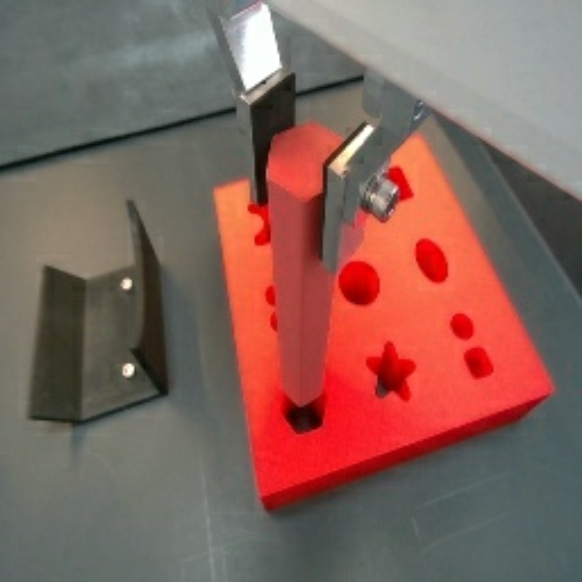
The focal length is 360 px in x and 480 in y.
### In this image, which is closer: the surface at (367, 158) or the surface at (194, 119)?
the surface at (367, 158)

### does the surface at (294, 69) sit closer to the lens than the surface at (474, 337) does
no

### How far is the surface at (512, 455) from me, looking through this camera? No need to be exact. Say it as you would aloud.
two hundred ninety-four millimetres

